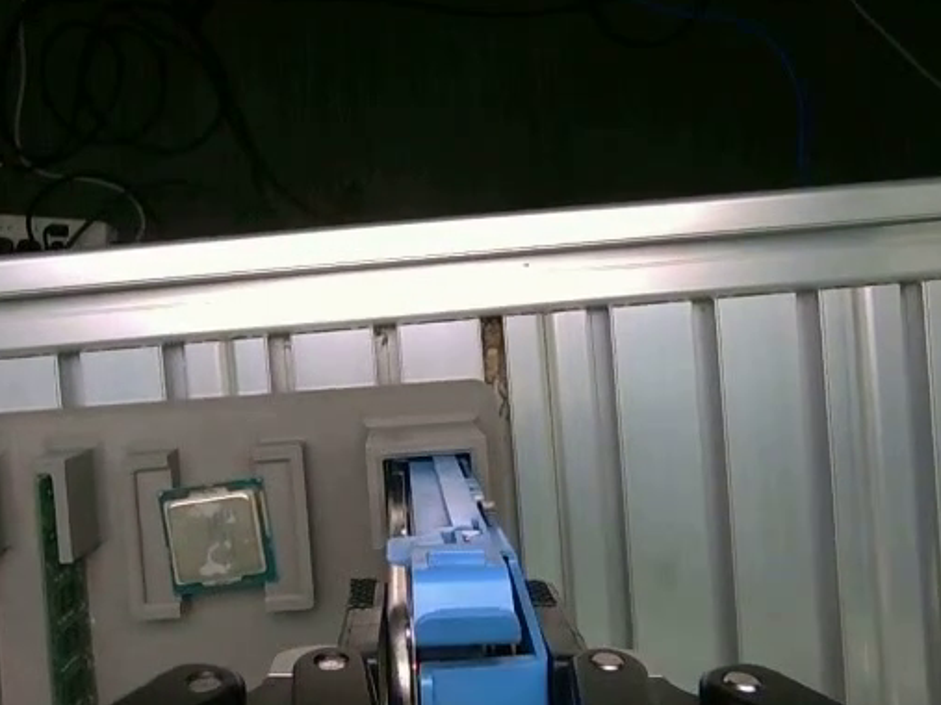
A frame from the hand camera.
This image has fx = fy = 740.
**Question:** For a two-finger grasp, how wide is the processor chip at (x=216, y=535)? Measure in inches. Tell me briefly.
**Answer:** Edge to edge, the processor chip at (x=216, y=535) spans 1.4 in.

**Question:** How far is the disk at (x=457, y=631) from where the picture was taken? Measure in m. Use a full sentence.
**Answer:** The camera sees the disk at (x=457, y=631) at a depth of 0.121 m.

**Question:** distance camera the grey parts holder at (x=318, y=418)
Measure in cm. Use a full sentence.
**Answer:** The camera sees the grey parts holder at (x=318, y=418) at a depth of 26.9 cm.

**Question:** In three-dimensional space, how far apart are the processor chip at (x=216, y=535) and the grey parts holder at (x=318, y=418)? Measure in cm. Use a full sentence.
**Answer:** The distance from the processor chip at (x=216, y=535) to the grey parts holder at (x=318, y=418) is 5.4 cm.

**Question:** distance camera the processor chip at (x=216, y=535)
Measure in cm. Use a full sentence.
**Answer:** The distance from the camera to the processor chip at (x=216, y=535) is 25.7 cm.

